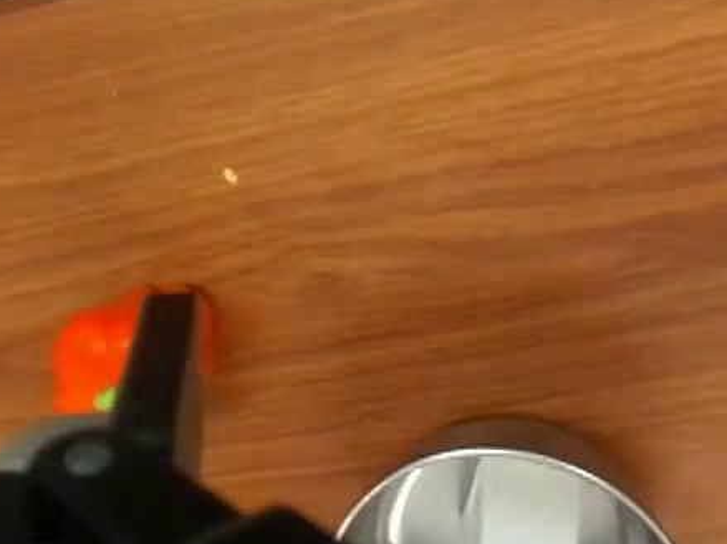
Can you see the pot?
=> yep
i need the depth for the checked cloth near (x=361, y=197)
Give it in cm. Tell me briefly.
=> I don't see the checked cloth anywhere in the frame.
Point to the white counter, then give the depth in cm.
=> This image doesn't seem to have a white counter in it.
